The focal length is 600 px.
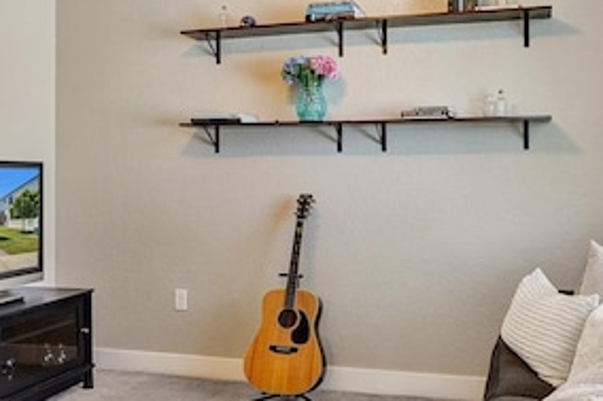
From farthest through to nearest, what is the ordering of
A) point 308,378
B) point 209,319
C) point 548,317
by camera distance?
point 209,319 > point 308,378 > point 548,317

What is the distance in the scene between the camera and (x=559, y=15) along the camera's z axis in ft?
9.09

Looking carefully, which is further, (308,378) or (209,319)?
(209,319)

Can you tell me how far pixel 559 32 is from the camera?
2768 mm

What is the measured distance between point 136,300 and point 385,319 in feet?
4.88

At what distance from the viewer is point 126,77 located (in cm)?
369

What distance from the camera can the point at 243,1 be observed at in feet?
11.2

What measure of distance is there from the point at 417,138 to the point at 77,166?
205 cm

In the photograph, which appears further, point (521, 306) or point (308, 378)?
point (308, 378)

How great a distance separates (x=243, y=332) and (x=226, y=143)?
106 cm

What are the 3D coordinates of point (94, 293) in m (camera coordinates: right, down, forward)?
(-1.18, 0.56, 3.78)

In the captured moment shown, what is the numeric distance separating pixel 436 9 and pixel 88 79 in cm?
208

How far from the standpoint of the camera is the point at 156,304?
3617mm

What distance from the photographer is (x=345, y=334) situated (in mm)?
3172

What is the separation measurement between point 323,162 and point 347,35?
0.68m

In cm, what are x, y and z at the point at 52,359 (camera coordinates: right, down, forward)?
(-123, 81, 327)

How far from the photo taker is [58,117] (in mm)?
3855

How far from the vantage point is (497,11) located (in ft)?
8.94

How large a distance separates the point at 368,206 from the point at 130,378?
5.41ft

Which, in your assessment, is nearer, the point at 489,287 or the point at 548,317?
the point at 548,317

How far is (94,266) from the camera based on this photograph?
3.77m

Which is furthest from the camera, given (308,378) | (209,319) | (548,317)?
(209,319)

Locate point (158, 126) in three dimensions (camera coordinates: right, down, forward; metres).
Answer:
(-0.78, -0.42, 3.61)
